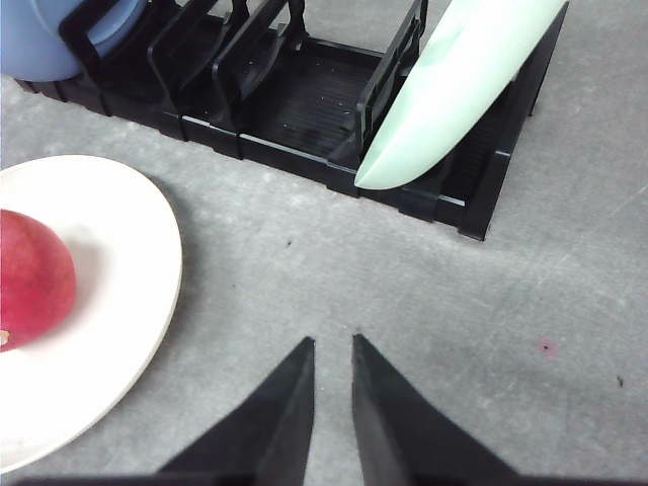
Who is nearer to the camera, the spot at pixel x=297, y=441 or the spot at pixel x=55, y=47? Reply in plain English. -> The spot at pixel x=297, y=441 is in front.
Who is nearer to the camera, the spot at pixel x=24, y=246 or the spot at pixel x=218, y=110? Reply in plain English. -> The spot at pixel x=24, y=246 is in front.
Who is nearer to the camera, the spot at pixel x=129, y=238 or the spot at pixel x=141, y=347? Reply in plain English. -> The spot at pixel x=141, y=347 is in front.
Can you tell how far the spot at pixel x=165, y=144 is from the camera, in mm? Reply in plain English. -> Estimated at 347 millimetres.
